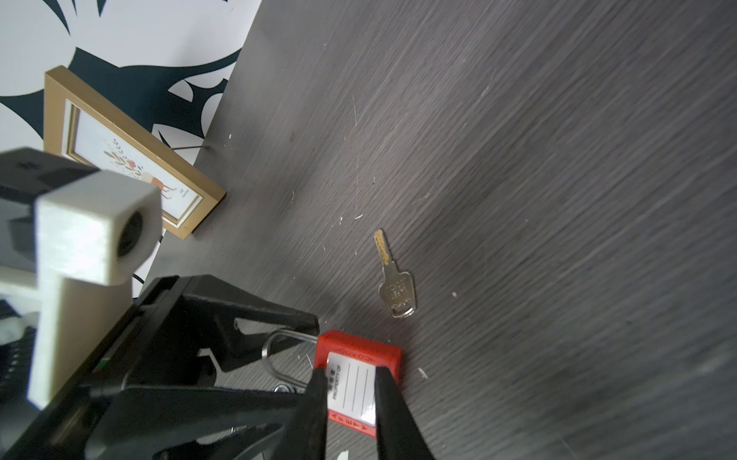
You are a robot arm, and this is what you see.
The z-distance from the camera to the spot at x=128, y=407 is 10 cm.
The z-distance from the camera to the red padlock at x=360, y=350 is 14 cm.
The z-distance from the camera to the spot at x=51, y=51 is 36 cm.
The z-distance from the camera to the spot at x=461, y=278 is 13 cm.
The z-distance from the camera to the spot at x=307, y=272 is 21 cm.
